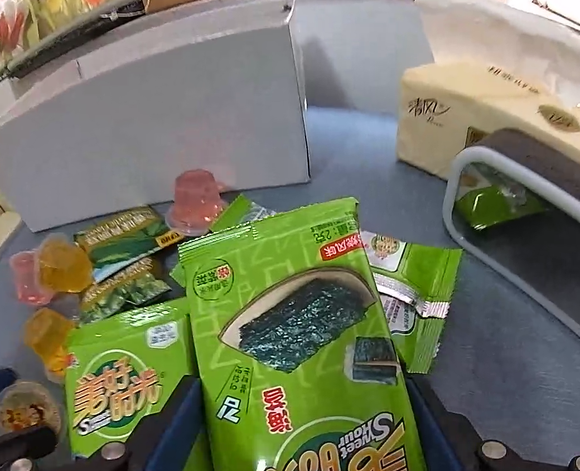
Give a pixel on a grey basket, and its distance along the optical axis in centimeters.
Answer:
(557, 253), 16.5 centimeters

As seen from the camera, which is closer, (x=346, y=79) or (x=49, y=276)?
(x=49, y=276)

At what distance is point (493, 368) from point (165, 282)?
185 mm

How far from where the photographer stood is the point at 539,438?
0.106m

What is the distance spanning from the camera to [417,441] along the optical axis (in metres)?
0.083

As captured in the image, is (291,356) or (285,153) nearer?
(291,356)

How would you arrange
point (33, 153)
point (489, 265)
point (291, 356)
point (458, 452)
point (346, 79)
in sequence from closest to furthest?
1. point (458, 452)
2. point (291, 356)
3. point (489, 265)
4. point (33, 153)
5. point (346, 79)

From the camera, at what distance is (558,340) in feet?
0.450

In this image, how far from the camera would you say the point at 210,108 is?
0.210 m

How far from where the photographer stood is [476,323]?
0.155 metres

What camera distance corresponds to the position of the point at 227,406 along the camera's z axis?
0.337ft

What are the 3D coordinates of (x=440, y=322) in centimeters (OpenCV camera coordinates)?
(7.1, 3.9, 14.6)

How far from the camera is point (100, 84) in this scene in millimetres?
188

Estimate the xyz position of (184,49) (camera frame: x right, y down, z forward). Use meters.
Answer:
(-0.063, -0.115, 0.179)

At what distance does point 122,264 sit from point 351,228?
14.6 centimetres

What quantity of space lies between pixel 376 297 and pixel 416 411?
40mm

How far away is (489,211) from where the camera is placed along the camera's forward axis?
176mm

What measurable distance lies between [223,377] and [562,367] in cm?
16.7

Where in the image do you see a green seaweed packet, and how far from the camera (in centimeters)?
[307,353], 10.7 centimeters

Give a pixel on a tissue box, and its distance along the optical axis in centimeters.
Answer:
(491, 119), 17.7 centimeters
